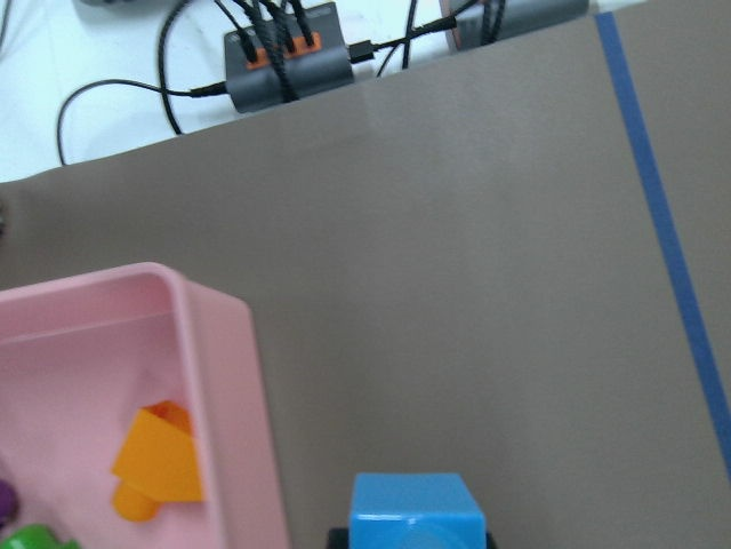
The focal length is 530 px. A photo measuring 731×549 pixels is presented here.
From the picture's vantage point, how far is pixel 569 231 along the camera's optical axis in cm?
28.4

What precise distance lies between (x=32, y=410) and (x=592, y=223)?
1.114ft

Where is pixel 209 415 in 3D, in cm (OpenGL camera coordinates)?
(-6.1, -5.6, -20.5)

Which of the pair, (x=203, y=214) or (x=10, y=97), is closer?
(x=203, y=214)

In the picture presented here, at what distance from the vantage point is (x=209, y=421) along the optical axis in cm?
20.4

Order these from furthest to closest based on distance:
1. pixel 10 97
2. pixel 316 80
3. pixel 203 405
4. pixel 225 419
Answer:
pixel 10 97 > pixel 316 80 > pixel 225 419 > pixel 203 405

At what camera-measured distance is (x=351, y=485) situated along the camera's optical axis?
0.286 m

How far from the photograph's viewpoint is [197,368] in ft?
0.661

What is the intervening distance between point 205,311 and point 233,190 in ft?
0.357

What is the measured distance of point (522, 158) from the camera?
29.1 cm

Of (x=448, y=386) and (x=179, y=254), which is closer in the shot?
(x=448, y=386)

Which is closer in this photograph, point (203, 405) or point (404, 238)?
point (203, 405)

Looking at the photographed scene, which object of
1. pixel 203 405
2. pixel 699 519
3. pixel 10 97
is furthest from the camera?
pixel 10 97

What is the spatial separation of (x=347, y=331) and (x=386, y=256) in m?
0.047

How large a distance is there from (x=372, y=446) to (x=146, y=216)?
18.8 centimetres

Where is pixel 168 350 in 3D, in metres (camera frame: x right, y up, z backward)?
(-0.115, -0.045, -0.307)

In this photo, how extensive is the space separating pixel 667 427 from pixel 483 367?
96mm

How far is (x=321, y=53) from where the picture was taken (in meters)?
0.391

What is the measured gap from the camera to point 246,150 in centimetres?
31.2

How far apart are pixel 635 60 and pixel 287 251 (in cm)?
21.9

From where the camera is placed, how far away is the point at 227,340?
0.250 m

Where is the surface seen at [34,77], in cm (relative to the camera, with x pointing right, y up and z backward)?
(-29.0, 17.0, -45.9)

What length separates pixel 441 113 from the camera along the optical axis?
29.9 cm
